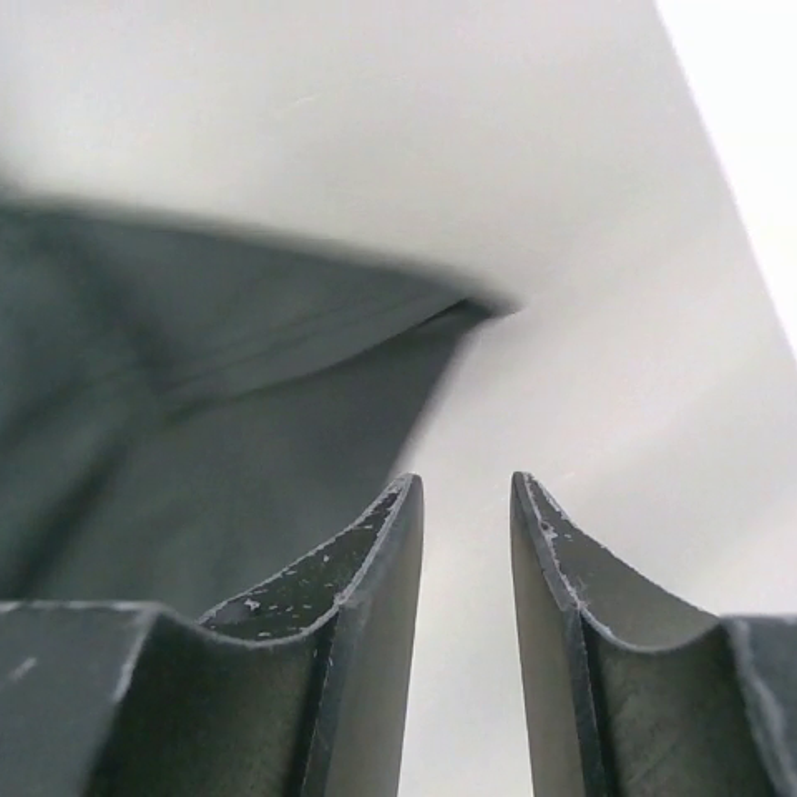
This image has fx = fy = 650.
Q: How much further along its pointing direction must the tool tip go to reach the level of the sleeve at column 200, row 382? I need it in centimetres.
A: Approximately 6.7 cm.
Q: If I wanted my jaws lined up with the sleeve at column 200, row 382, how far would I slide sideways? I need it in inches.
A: Roughly 3.6 in left for the sleeve at column 200, row 382.
